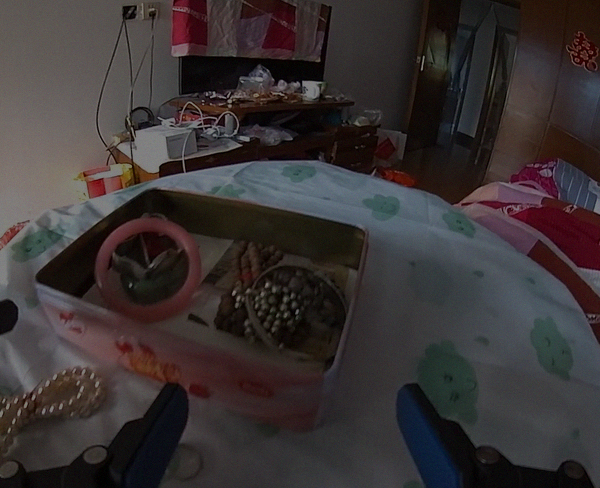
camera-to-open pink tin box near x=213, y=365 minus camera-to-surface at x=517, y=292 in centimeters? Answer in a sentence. Depth difference is -12.4 cm.
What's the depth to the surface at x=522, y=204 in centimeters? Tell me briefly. 66.9 cm or so.
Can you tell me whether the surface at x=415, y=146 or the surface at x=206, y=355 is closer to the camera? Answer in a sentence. The surface at x=206, y=355 is in front.
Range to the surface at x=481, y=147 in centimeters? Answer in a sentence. The camera is 388.7 cm from the surface at x=481, y=147.
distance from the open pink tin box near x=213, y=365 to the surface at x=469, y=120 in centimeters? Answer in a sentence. They're about 519.0 cm apart.
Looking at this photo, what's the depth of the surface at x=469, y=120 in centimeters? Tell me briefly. Estimated at 422.6 cm.
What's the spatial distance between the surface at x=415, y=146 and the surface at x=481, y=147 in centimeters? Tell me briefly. roughly 145.4 cm
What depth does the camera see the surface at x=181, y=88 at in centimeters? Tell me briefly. 127.4 cm.
